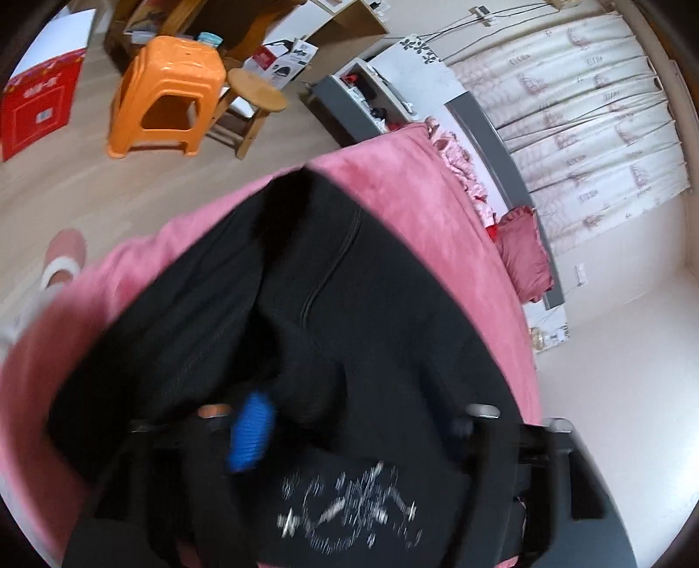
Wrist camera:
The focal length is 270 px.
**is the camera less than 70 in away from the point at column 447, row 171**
yes

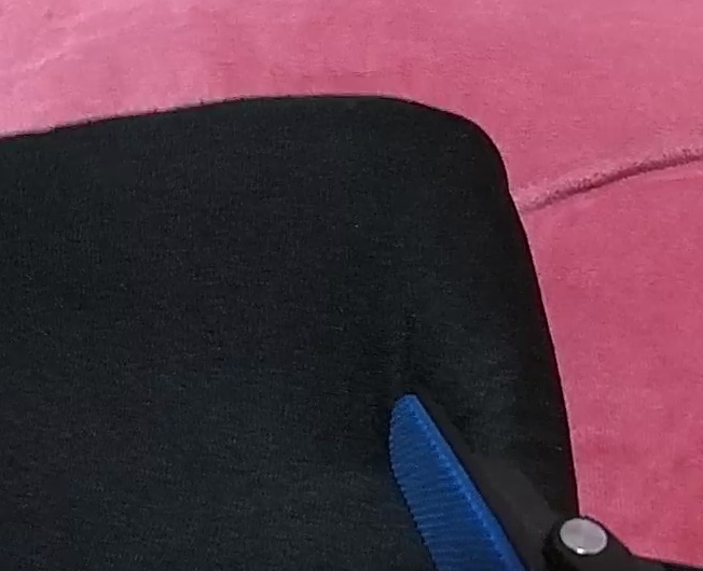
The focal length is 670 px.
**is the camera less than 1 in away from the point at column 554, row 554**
no

